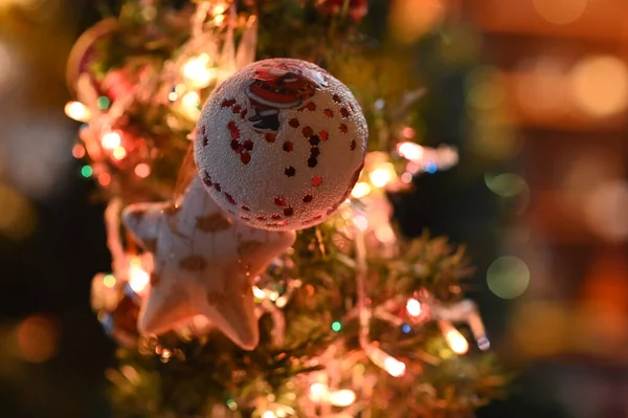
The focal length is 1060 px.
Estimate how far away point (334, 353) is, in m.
0.468
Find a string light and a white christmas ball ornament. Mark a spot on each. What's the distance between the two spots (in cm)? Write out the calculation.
String light: pixel (386, 361), depth: about 44.9 cm
White christmas ball ornament: pixel (281, 145), depth: about 37.5 cm
Gap in the image plane: about 9.8 cm
Depth gap = 44.9 - 37.5 = 7.4 cm
Distance = sqrt(gap in the image plane^2 + depth gap^2) = sqrt(9.8^2 + 7.4^2) = 12.3 cm
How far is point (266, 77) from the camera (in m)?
0.384
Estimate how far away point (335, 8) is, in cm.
44.7
